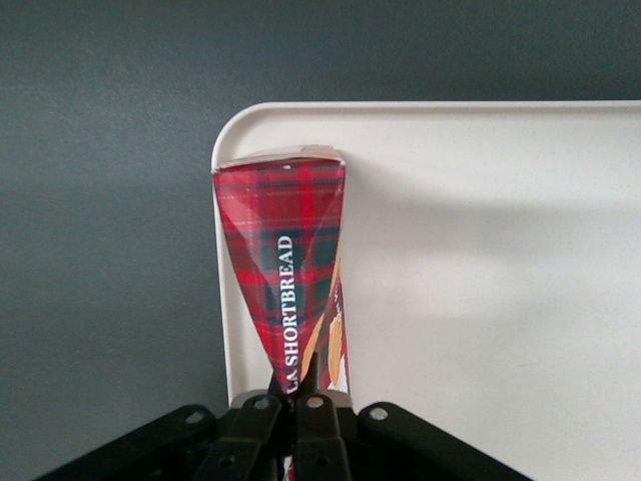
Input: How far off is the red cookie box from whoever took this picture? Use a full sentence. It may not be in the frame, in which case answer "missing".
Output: From the viewpoint of this photo, the red cookie box is 0.120m away.
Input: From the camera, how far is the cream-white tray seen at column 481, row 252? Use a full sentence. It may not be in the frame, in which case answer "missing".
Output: The distance between the lens and the cream-white tray seen at column 481, row 252 is 0.235m.
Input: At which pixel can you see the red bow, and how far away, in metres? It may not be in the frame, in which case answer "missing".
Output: missing
